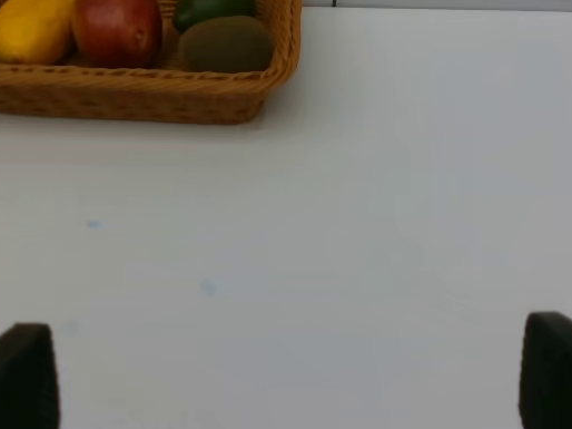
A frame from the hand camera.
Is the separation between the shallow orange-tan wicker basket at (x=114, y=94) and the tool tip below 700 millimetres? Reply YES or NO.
YES
